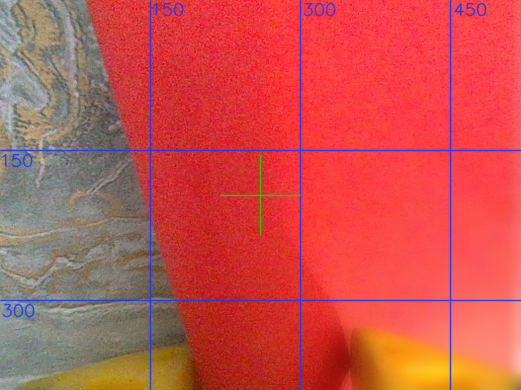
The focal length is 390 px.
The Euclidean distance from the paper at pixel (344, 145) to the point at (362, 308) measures 1.6 inches.
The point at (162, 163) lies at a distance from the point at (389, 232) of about 2.1 inches.
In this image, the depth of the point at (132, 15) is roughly 2.6 inches.
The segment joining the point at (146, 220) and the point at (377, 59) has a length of 2.3 inches.
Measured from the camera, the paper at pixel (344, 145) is 3.2 inches away.
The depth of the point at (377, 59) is 3.2 inches.
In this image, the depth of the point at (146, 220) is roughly 3.1 inches.
